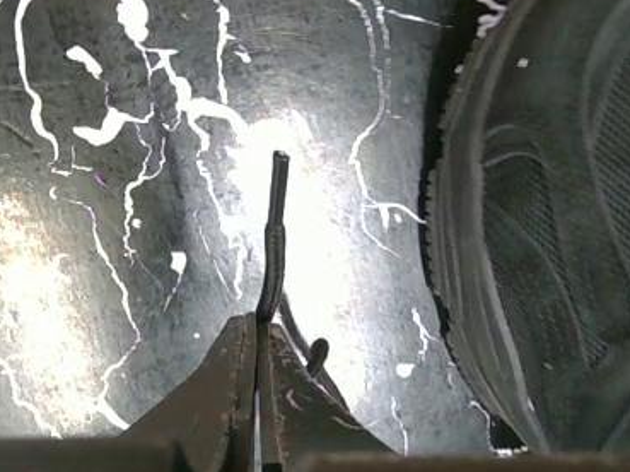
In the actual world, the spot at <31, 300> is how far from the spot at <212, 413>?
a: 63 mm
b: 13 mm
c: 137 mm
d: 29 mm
c
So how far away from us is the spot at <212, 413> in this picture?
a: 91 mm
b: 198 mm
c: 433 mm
a
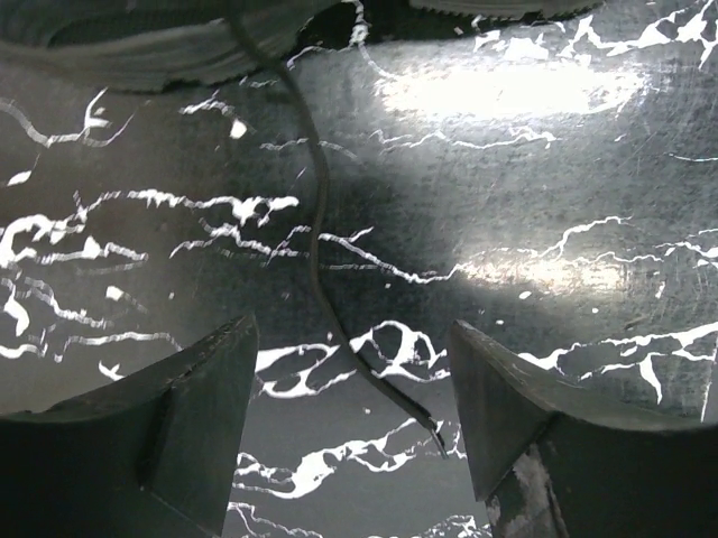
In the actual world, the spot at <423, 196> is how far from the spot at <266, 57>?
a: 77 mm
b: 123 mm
a
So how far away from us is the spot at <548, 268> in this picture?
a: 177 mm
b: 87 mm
a
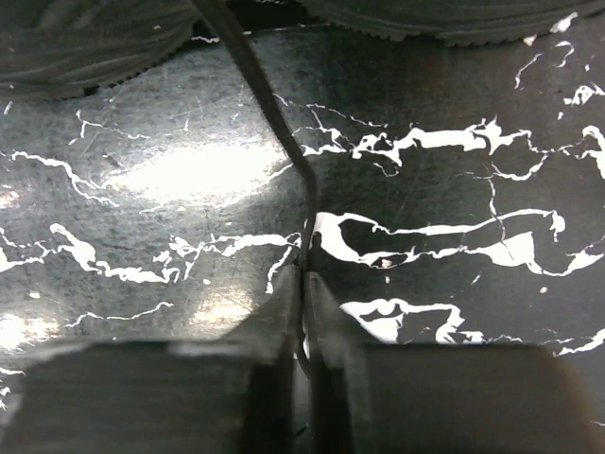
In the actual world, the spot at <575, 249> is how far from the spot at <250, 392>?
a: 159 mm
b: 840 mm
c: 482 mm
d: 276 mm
a
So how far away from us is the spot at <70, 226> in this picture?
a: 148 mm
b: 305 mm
a
